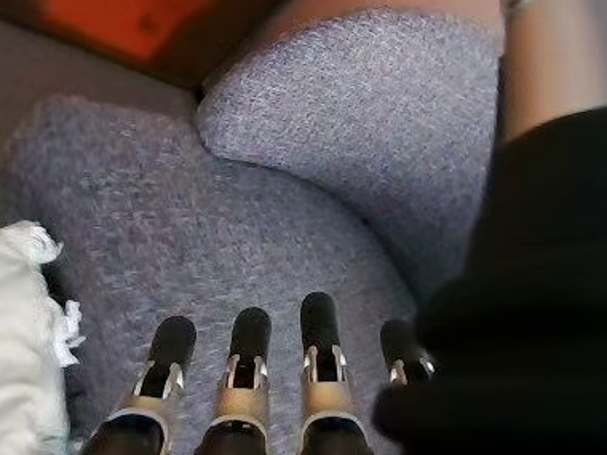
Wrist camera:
Of pixel (313, 126) and the chair seat seen at (226, 225), nearest the camera position is the chair seat seen at (226, 225).
Seen from the camera, pixel (372, 262) lies at a depth of 0.763 meters.
Seen from the camera, pixel (82, 419) lies at a depth of 0.407 meters.
Of pixel (19, 146) and pixel (444, 227), nearest the camera position is pixel (19, 146).
Measured from the camera, pixel (155, 193) is 0.474 meters away.
